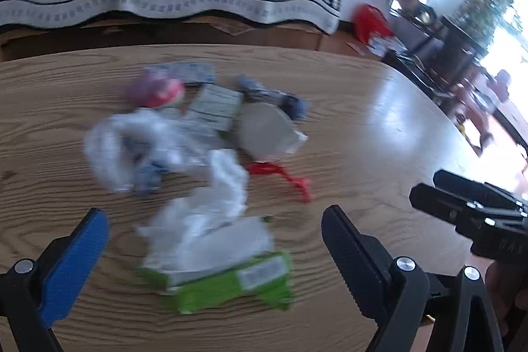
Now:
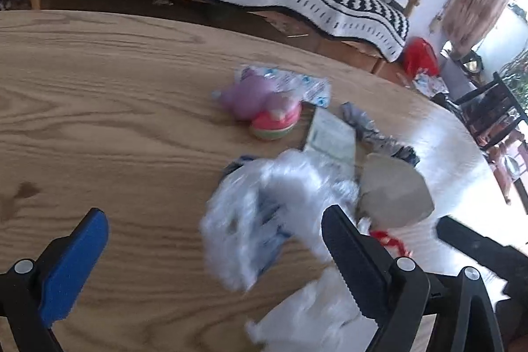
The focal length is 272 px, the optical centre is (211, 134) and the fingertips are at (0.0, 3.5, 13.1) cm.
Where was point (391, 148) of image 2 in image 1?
[274, 100]
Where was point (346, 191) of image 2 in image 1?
[197, 128]
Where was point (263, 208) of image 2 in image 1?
[131, 147]
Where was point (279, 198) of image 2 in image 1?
[138, 138]
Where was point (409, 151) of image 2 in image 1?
[288, 99]
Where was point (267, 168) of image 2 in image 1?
[119, 118]
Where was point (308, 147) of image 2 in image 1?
[190, 111]
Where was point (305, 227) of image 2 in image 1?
[169, 158]
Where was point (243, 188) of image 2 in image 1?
[102, 132]
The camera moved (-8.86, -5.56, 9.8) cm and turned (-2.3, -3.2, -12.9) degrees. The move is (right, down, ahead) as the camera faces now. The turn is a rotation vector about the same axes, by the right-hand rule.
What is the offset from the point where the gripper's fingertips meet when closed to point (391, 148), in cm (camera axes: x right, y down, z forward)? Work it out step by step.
In image 1: (274, 100)
Lens distortion: too large to triangulate
Estimated depth ≈ 26.4 cm
Right of the camera ≈ 20.7 cm
Down from the camera ≈ 1.7 cm
Offset = (right, down, depth) − fingertips = (20.7, 1.7, 26.4) − (0.0, 3.5, 13.1) = (20.7, -1.8, 13.3) cm
Would the fingertips close on that exact spot? no
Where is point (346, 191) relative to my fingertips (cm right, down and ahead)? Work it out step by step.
In image 1: (197, 128)
Lens distortion: too large to triangulate
Estimated depth ≈ 16.7 cm
Right of the camera ≈ 9.3 cm
Down from the camera ≈ 3.9 cm
Offset = (right, down, depth) − fingertips = (9.3, 3.9, 16.7) − (0.0, 3.5, 13.1) = (9.3, 0.4, 3.6) cm
Would the fingertips close on that exact spot? no
